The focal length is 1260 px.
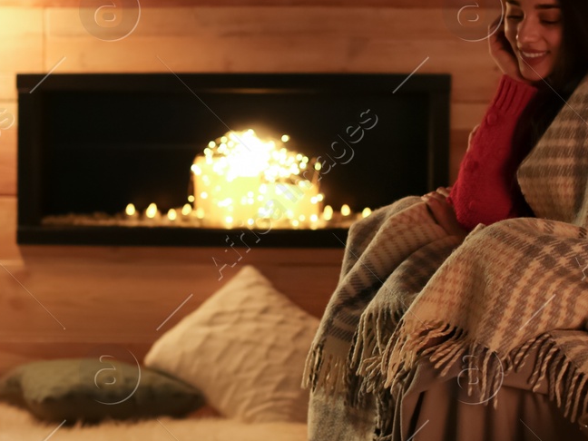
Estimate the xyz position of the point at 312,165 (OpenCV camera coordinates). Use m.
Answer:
(0.05, -0.16, 3.67)

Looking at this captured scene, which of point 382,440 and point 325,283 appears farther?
point 325,283

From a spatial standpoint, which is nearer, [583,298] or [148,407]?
[583,298]

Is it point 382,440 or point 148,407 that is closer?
point 382,440

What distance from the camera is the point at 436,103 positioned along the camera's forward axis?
11.5 feet

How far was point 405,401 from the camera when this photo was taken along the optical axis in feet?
6.80

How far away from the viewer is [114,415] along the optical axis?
3.34 meters

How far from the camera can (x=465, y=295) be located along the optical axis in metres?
2.07

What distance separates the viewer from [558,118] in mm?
2183

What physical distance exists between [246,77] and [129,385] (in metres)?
0.91

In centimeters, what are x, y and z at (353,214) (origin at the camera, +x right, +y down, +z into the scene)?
(17, -2, 365)

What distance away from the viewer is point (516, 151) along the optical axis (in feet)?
7.79

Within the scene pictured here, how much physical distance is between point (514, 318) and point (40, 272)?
75.9 inches

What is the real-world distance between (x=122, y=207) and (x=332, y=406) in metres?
1.59

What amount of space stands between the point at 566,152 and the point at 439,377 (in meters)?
0.45

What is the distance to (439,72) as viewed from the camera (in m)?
3.52

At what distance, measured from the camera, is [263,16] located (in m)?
3.53

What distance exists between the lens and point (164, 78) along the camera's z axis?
11.6 feet

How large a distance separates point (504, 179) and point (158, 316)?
1486 millimetres

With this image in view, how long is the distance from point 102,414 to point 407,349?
1481 mm

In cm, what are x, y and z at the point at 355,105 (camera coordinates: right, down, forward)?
(18, -33, 364)
